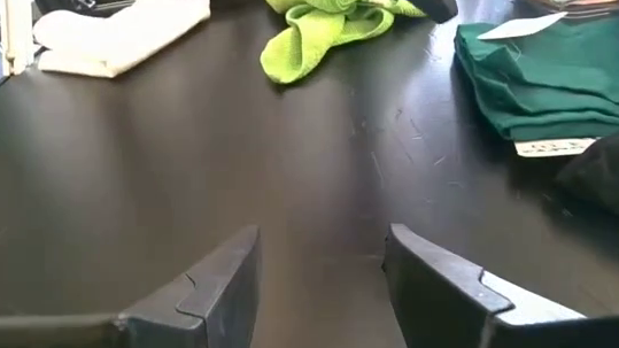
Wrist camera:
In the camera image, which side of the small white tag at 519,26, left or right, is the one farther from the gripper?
right
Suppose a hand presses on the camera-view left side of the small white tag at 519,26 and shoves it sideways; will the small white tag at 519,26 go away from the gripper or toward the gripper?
away from the gripper
